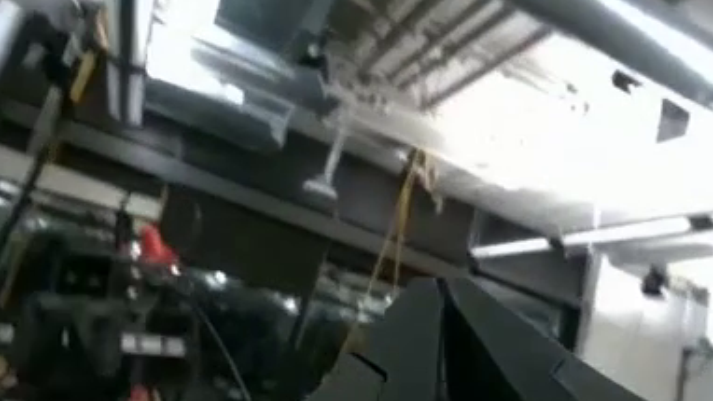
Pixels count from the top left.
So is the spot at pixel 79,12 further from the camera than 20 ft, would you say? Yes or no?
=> no
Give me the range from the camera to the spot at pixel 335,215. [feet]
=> roughly 14.3 ft
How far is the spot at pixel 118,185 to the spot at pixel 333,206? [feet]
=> roughly 4.7 ft
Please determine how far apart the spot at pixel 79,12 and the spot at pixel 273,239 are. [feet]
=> roughly 6.1 ft
